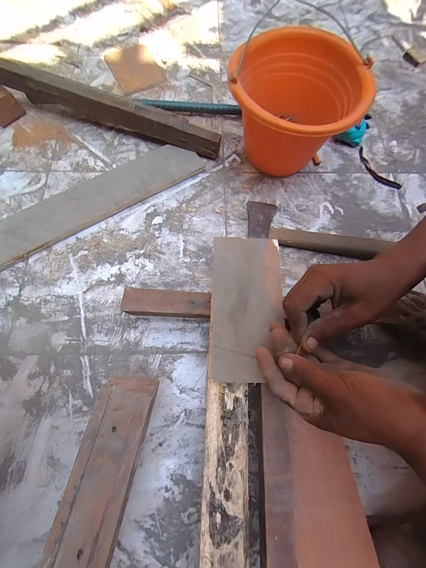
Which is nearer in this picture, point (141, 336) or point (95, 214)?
point (141, 336)

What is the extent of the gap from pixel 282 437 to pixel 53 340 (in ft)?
1.326

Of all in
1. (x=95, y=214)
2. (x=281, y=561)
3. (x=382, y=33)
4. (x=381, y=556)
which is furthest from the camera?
(x=382, y=33)

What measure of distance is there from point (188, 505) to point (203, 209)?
52.4 centimetres

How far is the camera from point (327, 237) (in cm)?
46.5

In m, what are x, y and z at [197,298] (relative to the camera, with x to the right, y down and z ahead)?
(-0.026, 0.023, 0.383)

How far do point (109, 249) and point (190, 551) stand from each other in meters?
0.511

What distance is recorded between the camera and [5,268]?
0.446 m

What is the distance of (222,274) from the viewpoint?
1.099ft

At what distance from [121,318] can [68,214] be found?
24.4 cm

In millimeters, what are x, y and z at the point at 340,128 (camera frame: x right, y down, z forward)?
(207, -253, 373)

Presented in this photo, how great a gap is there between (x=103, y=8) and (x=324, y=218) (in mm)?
927

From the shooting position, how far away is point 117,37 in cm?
66.4

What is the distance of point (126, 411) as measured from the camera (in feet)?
0.975

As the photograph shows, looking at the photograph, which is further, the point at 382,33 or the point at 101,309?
the point at 382,33

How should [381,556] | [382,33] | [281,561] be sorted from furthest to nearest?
[382,33] → [381,556] → [281,561]

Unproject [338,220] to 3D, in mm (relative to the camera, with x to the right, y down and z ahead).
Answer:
(274, -139, 502)

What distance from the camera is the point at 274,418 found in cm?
29.0

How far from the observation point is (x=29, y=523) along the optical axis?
0.336 metres

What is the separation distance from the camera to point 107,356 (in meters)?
0.410

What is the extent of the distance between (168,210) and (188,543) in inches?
22.38

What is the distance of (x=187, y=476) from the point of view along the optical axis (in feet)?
1.186

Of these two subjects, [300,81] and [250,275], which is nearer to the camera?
[250,275]
